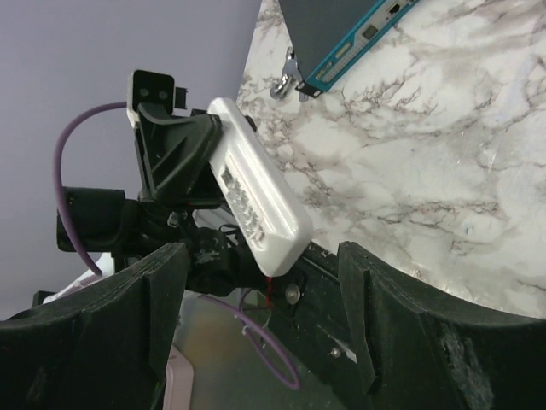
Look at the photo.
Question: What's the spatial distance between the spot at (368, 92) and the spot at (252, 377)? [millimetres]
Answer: Between the spot at (368, 92) and the spot at (252, 377), the distance is 463 mm.

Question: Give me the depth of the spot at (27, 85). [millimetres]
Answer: The spot at (27, 85) lies at roughly 539 mm from the camera.

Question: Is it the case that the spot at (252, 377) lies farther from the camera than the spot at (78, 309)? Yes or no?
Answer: yes

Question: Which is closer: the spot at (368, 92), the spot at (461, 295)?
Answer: Between the spot at (368, 92) and the spot at (461, 295), the one that comes first in depth is the spot at (461, 295).

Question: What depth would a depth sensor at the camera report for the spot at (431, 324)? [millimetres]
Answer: Along the camera's viewing axis, the spot at (431, 324) is 62 mm out.

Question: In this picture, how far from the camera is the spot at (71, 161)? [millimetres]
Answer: The spot at (71, 161) has a depth from the camera of 604 mm.

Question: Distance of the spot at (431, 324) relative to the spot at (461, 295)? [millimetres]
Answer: distance from the spot at (461, 295) to the spot at (431, 324) is roughly 293 mm

